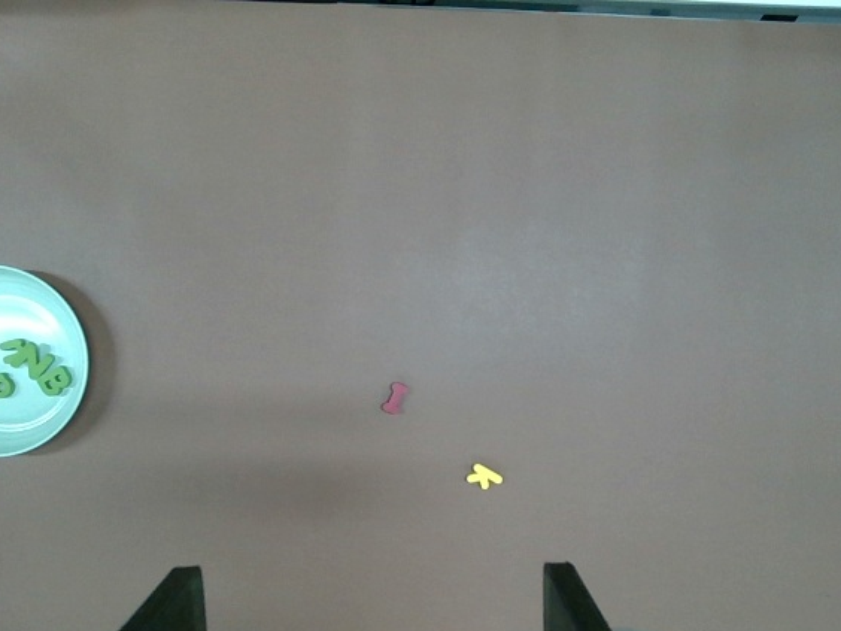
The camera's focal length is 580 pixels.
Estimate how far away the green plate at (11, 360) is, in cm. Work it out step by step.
Real span ≈ 19.1 cm
Edges: (11, 267), (11, 454)
Span in pixels = 454 − 267 = 187 px
Distance = focal length × real span ÷ span in pixels = 580 × 19.1 ÷ 187 = 59.2 cm
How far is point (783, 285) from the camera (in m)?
0.609
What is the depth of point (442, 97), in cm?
60.2
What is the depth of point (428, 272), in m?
0.608
